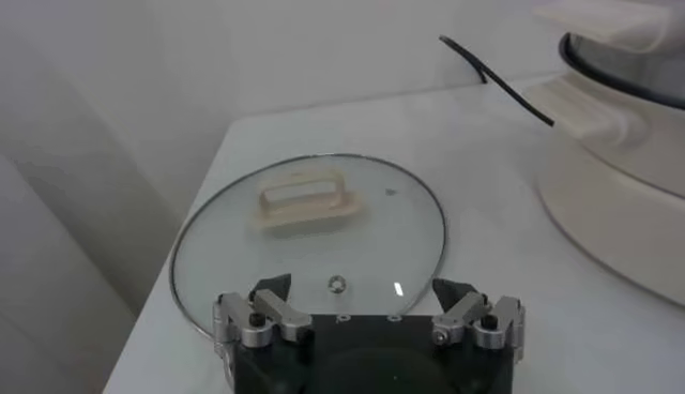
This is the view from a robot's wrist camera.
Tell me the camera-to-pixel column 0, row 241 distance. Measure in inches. 18.7 inches
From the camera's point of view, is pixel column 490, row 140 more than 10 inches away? Yes
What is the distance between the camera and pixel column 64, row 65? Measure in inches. 21.7 inches
